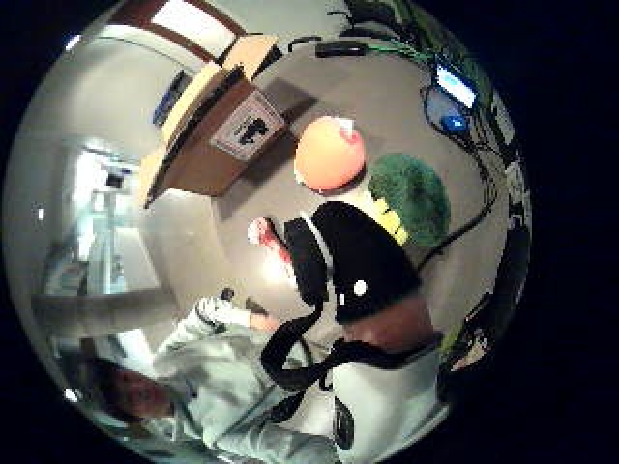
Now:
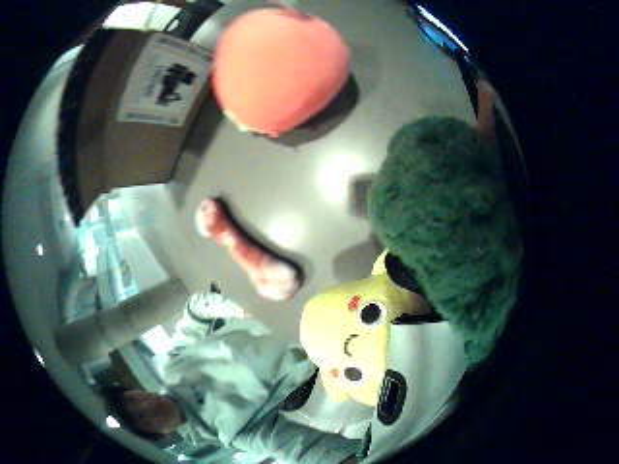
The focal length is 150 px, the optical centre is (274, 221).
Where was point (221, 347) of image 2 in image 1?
[224, 346]
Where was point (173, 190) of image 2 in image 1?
[219, 205]
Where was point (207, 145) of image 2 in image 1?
[263, 181]
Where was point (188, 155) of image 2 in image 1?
[243, 183]
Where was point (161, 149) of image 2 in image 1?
[225, 173]
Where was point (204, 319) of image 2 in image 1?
[209, 322]
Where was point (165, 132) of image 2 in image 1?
[234, 162]
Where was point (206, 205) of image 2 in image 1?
[260, 221]
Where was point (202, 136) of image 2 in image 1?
[260, 173]
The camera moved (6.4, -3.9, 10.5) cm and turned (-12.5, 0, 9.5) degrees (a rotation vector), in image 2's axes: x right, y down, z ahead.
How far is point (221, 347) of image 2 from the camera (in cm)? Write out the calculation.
Same point in image 1: (224, 346)
Lens distortion: too large to triangulate
Depth by eye ≈ 36.2 cm
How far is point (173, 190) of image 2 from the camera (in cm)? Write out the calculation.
Same point in image 1: (219, 205)
Lens distortion: too large to triangulate
Depth by eye ≈ 30.1 cm
